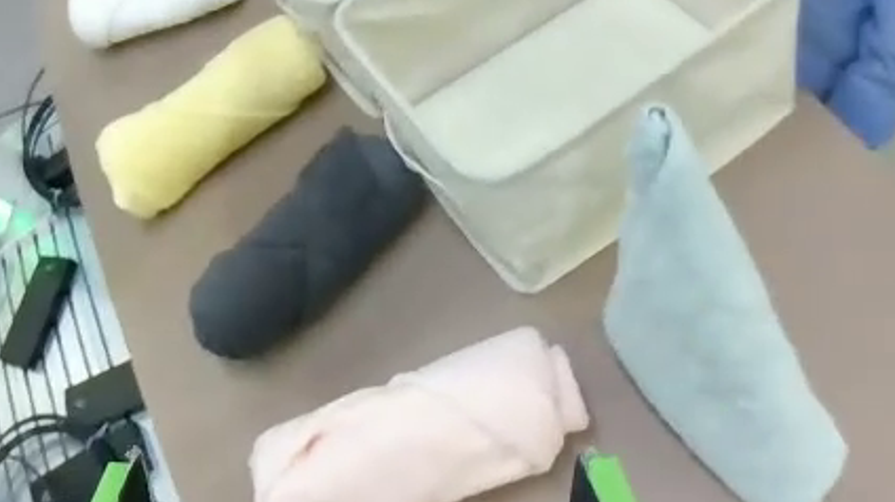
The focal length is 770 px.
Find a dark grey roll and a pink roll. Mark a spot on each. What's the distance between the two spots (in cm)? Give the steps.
Dark grey roll: at (271, 283), depth ≈ 55.0 cm
Pink roll: at (478, 420), depth ≈ 43.8 cm
Offset across the image ≈ 15.2 cm
Depth offset = 55.0 - 43.8 = 11.2 cm
Total distance = √(offset across the image² + depth offset²) = √(15.2² + 11.2²) = 18.9 cm
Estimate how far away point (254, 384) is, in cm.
59.1
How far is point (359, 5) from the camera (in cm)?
55.3
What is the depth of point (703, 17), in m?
0.575
